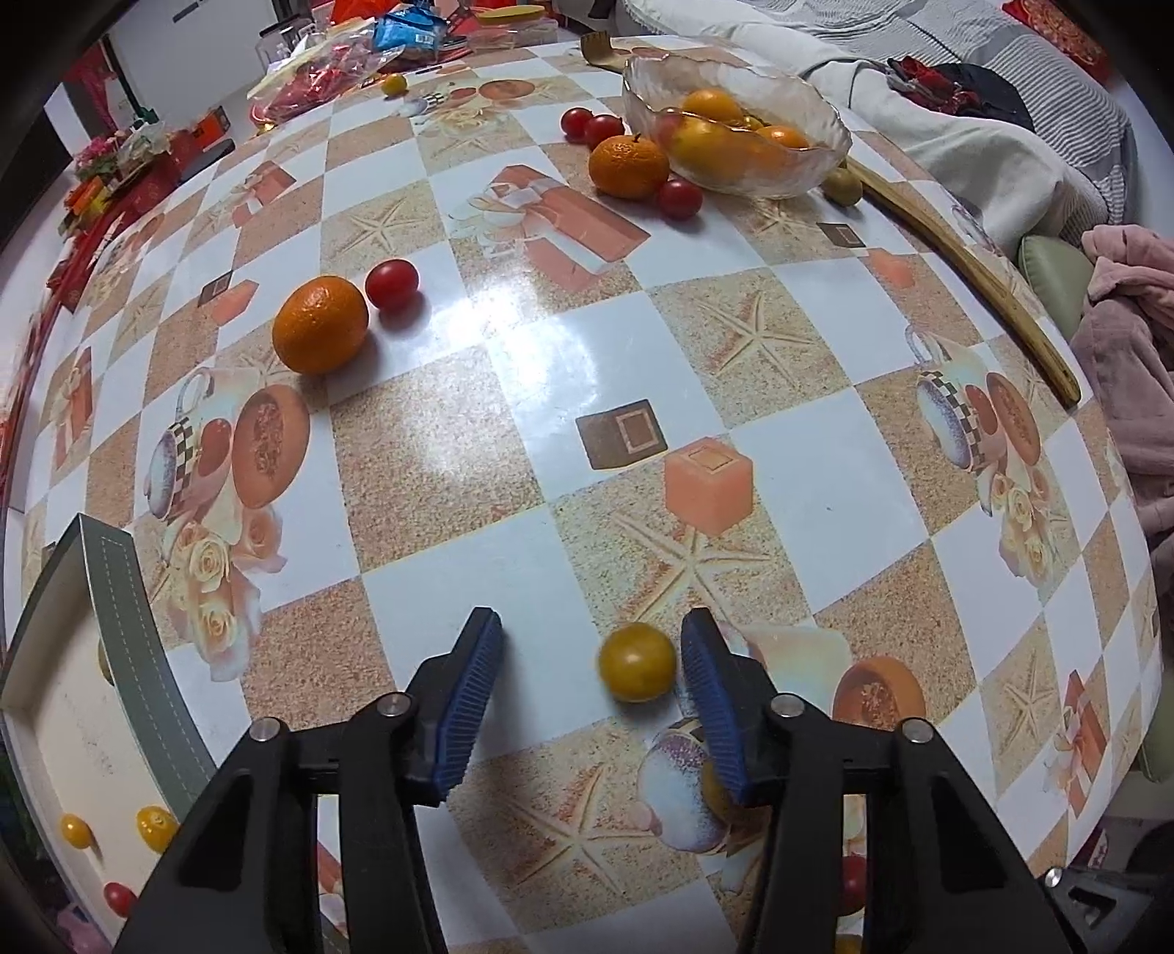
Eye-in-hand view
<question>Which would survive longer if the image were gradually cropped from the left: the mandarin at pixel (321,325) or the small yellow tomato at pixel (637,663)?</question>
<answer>The small yellow tomato</answer>
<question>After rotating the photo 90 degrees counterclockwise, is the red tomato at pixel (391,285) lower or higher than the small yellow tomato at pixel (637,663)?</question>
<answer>Lower</answer>
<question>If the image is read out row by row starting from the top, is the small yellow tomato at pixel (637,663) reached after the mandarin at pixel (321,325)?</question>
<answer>Yes</answer>
